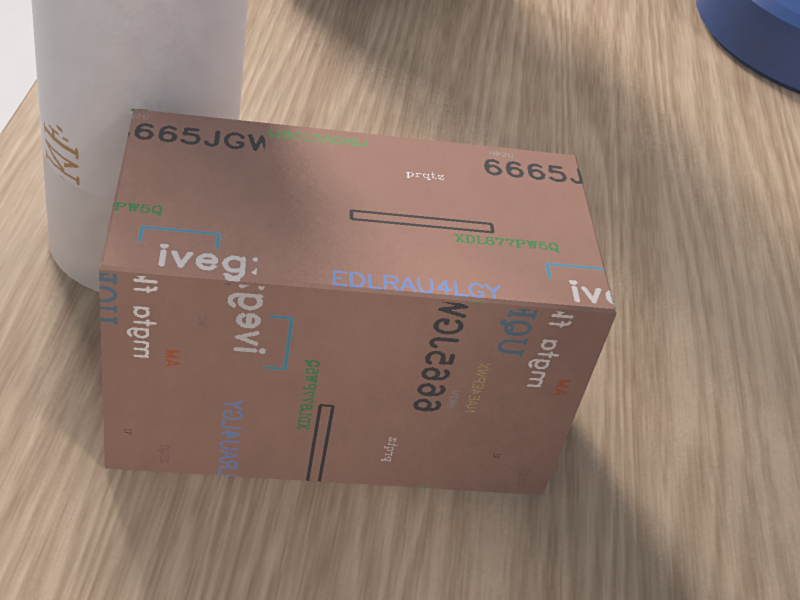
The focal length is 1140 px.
Query: Give me the range from the camera to the box at pixel <345, 306>. Answer in a sentence.
Result: From the viewpoint of this photo, the box at pixel <345, 306> is 27.6 cm away.
Query: Guess how far the surface at <428, 125> is from the lens. Answer in a sentence.
Result: From the viewpoint of this photo, the surface at <428, 125> is 46.2 cm away.
Query: What's the range from the camera to the surface at <591, 369>? Answer in a sentence.
Result: In this image, the depth of the surface at <591, 369> is roughly 29.6 cm.
Query: How far from the camera would you say the surface at <784, 154> is? Answer in a sentence.
Result: Measured from the camera, the surface at <784, 154> is 48.9 cm away.
Query: Would the surface at <42, 111> be farther from the viewpoint than the surface at <694, 120>?
Result: No
